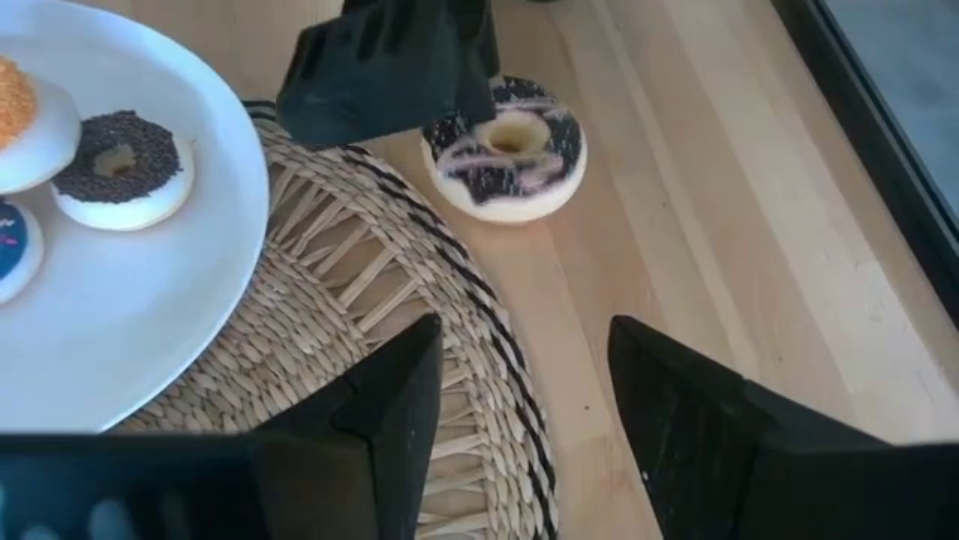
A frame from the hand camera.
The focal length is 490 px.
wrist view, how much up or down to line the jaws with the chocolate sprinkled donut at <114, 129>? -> Up by 4.1 cm.
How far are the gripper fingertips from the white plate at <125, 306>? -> 17.2 cm.
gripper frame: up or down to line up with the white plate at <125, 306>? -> Down.
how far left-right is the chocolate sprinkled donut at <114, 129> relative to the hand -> Left by 15.8 cm.
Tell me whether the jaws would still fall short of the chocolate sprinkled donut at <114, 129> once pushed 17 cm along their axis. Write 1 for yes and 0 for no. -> 0
